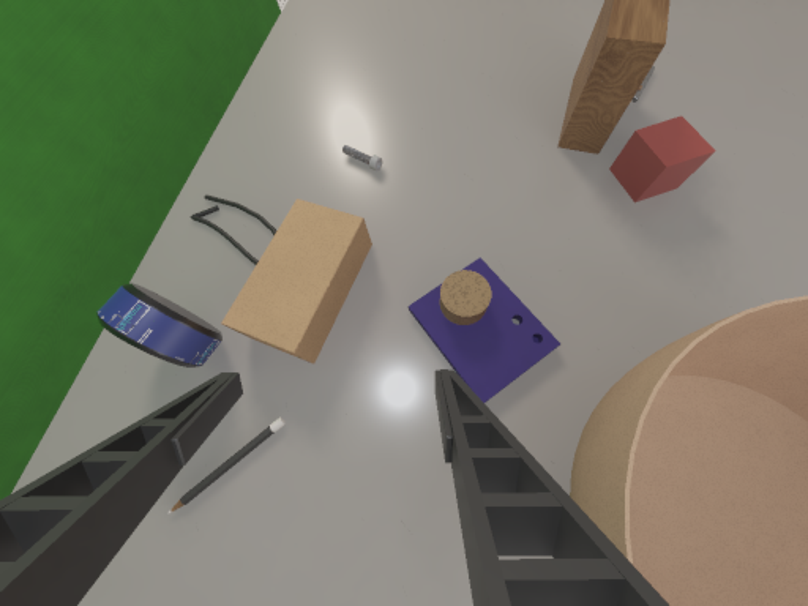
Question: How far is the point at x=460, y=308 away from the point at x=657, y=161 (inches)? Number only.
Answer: 9.0

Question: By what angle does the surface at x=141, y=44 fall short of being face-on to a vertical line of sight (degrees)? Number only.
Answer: 90

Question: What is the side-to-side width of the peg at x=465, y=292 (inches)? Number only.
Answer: 1.7

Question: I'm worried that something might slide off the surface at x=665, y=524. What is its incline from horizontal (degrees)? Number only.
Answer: 0

